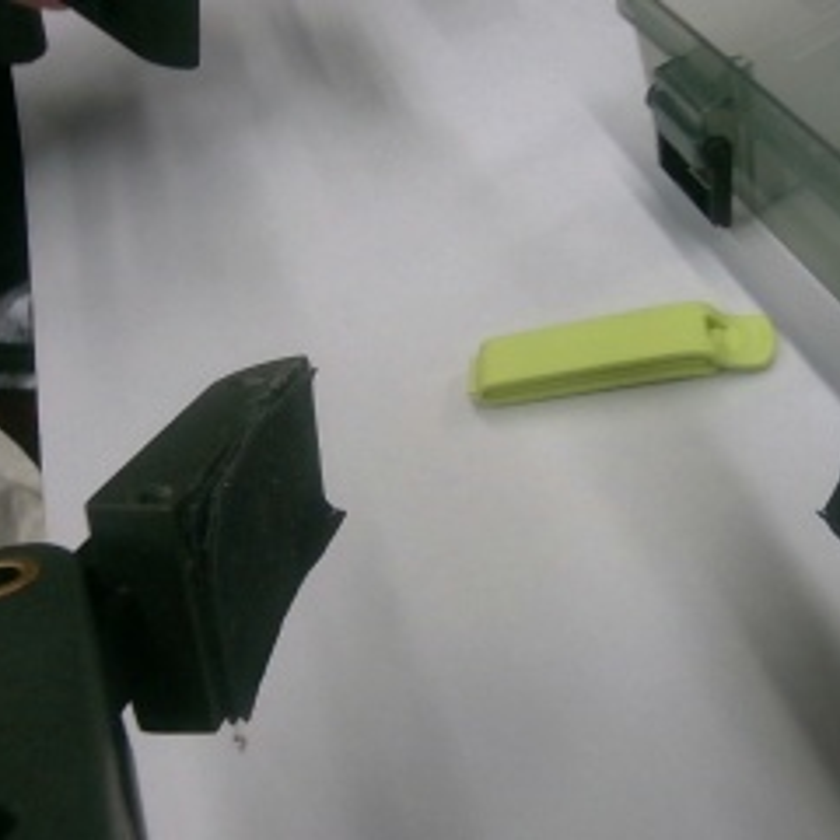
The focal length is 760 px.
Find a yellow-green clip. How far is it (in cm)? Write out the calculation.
Location: (666, 341)
Opposite edges: (474, 370), (772, 329)
Span in the image = sqrt((772 - 474)**2 + (370 - 329)**2) = 301 px
True span ~ 6.4 cm
Distance = focal length * true span / span in the image = 760 * 6.4 / 301 = 16.2 cm
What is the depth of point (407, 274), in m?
0.20
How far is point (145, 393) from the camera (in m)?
0.21
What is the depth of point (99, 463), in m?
0.21
